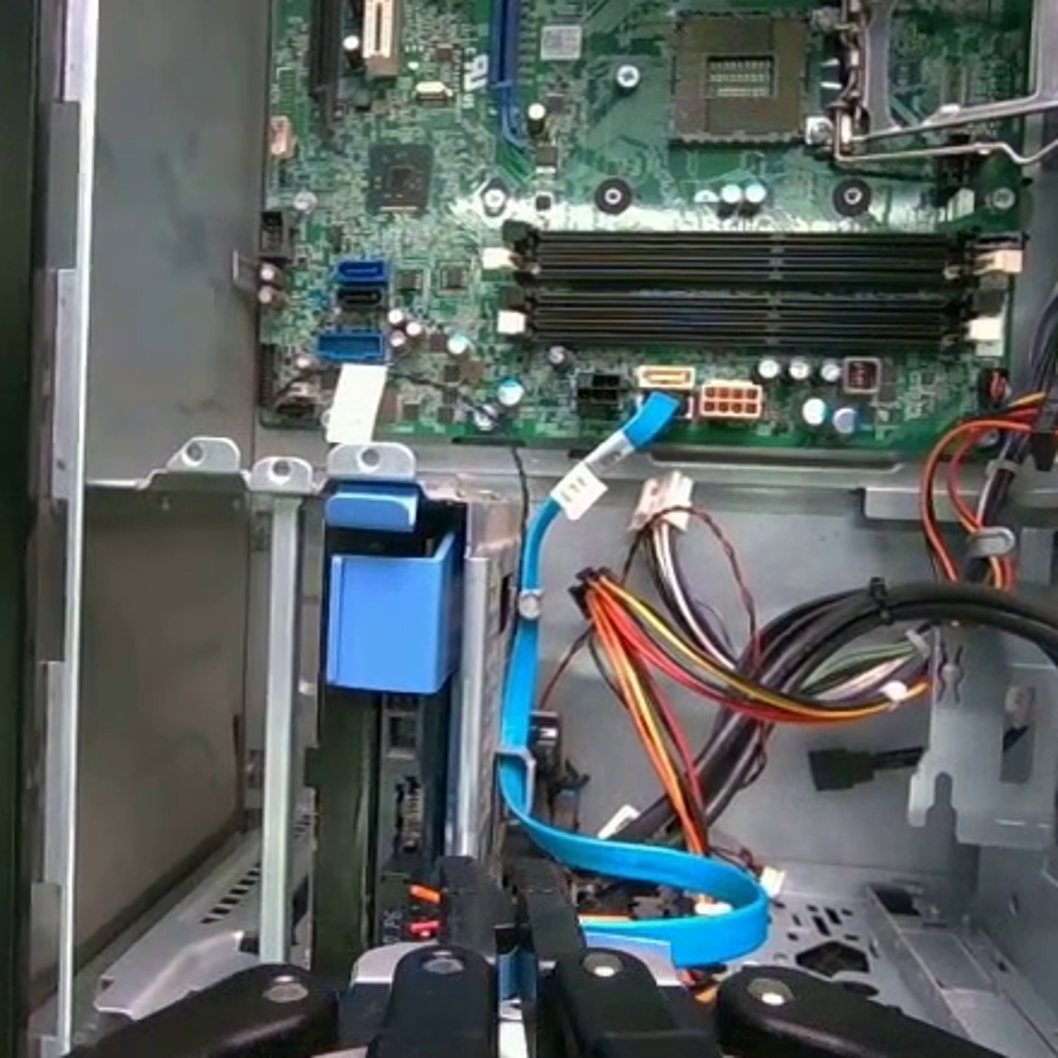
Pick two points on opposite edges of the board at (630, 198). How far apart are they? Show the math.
Real size ~ 24.3 cm
Edge pixels: (268, 198), (1025, 198)
Size in pixels = 1025 - 268 = 757 px
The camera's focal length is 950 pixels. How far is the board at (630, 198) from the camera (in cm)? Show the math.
Distance = focal length * real size / size in pixels = 950 * 24.3 / 757 = 30.5 cm
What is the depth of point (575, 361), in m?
0.31
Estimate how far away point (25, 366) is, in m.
0.18
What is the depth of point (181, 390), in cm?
28.4
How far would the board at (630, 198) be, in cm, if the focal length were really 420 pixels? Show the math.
Distance = focal length * real size / size in pixels = 420 * 24.3 / 757 = 13.5 cm
